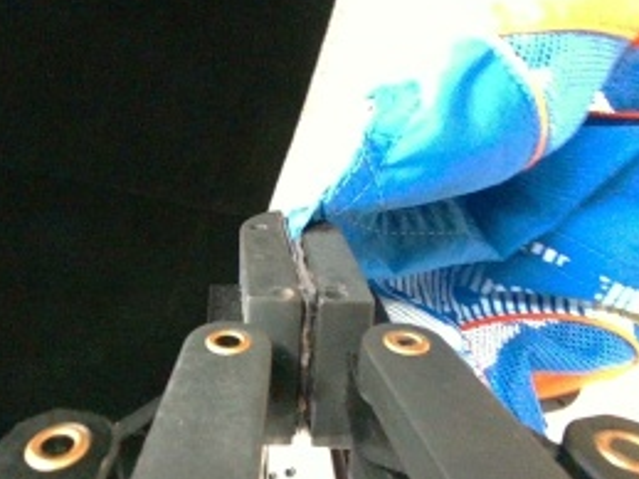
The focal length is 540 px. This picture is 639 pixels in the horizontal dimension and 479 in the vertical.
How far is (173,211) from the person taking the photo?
1183mm

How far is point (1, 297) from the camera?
1.050m

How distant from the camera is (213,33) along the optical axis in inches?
42.35

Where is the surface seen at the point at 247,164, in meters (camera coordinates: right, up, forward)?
(-0.168, 0.175, 1.235)

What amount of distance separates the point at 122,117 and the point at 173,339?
1.857 ft

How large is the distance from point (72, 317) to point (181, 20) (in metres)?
0.686

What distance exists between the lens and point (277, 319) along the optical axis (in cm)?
8.5

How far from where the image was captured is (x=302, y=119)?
1229 mm

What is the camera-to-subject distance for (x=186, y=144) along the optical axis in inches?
44.81

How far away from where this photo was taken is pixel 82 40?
0.954m

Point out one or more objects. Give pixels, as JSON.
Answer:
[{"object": "cloth", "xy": [558, 233]}]

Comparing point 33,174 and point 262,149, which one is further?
point 262,149

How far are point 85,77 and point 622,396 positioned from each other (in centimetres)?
98.3

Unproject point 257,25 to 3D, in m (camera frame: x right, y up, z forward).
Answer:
(-0.132, 0.454, 1.118)

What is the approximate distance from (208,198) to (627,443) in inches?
47.06

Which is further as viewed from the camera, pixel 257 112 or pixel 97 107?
pixel 257 112

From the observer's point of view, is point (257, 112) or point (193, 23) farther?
point (257, 112)

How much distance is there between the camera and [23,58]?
91.2 centimetres
